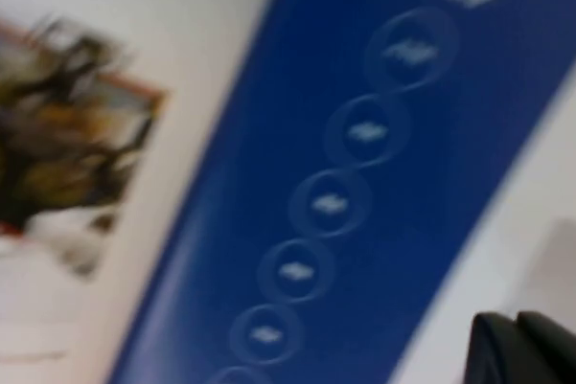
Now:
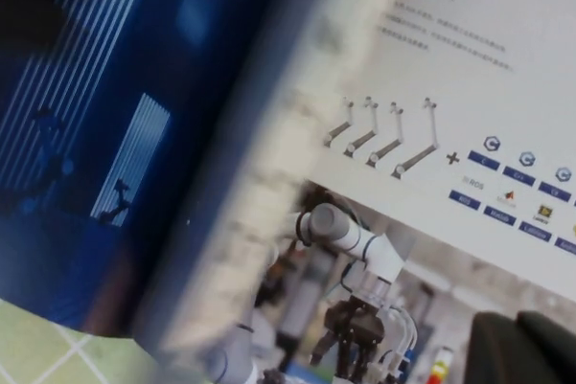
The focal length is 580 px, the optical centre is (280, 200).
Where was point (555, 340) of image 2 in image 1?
on the gripper
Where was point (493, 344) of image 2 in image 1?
on the gripper
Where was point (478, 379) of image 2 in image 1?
on the gripper
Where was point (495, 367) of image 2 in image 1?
on the gripper
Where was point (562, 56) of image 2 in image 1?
out of view
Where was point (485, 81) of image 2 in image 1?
out of view
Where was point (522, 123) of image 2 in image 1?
out of view
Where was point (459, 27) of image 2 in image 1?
out of view
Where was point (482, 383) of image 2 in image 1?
on the gripper
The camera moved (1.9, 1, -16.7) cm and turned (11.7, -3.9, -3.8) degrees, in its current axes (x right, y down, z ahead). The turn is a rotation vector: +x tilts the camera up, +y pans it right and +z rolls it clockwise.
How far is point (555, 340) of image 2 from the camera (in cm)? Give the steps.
In image 1: it moves with the camera, so can't triangulate
Depth: about 10.1 cm
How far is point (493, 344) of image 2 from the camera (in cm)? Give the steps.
In image 1: it moves with the camera, so can't triangulate
Depth: about 10.1 cm
